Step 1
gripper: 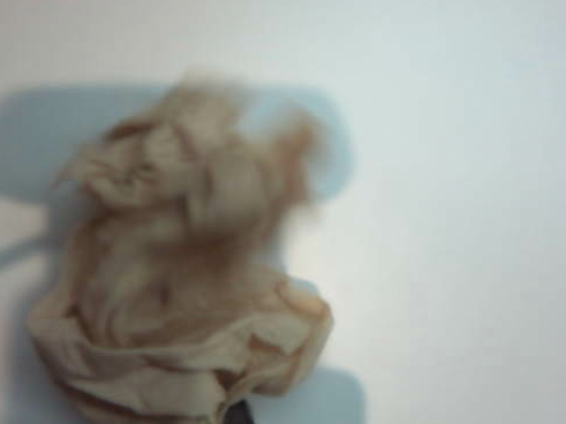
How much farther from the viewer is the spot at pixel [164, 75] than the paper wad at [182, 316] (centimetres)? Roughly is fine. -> 2
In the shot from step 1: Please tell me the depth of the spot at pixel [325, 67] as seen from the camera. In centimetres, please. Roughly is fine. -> 12
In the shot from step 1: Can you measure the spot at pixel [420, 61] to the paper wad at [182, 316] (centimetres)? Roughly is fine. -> 8
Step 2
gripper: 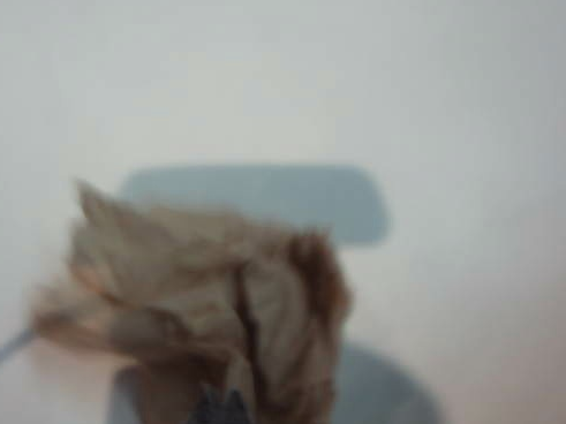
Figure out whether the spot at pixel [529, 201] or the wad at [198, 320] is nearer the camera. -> wad at [198, 320]
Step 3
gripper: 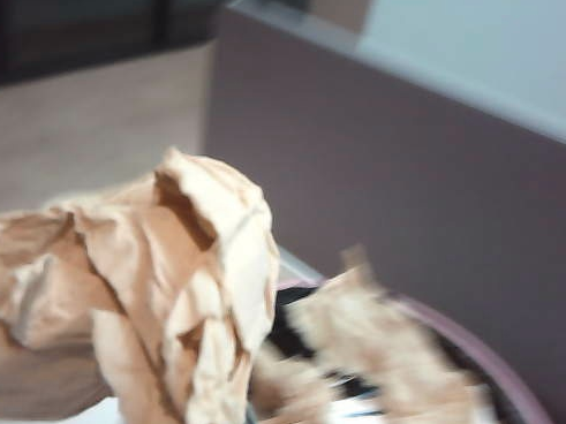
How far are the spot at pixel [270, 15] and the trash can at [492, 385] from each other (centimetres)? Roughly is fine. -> 50
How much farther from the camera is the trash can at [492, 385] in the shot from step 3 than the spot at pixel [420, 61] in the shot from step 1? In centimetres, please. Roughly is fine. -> 22
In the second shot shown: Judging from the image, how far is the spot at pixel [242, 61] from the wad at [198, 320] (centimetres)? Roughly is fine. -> 9
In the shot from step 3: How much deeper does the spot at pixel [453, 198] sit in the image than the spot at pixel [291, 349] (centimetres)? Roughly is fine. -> 22
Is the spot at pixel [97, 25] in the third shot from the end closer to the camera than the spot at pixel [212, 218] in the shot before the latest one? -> Yes
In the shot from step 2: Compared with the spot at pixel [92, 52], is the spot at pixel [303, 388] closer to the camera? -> Yes
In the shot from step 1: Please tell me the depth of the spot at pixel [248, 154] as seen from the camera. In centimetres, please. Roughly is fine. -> 11
